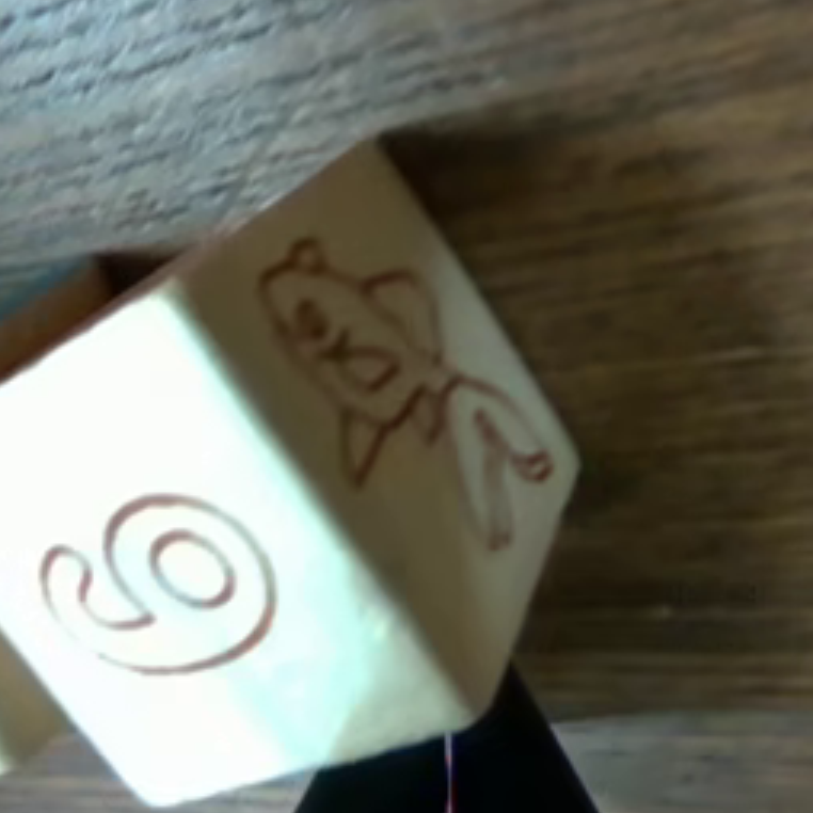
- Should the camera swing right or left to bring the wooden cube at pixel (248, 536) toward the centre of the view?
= left
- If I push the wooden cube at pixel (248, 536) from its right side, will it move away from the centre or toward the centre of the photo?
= away from the centre
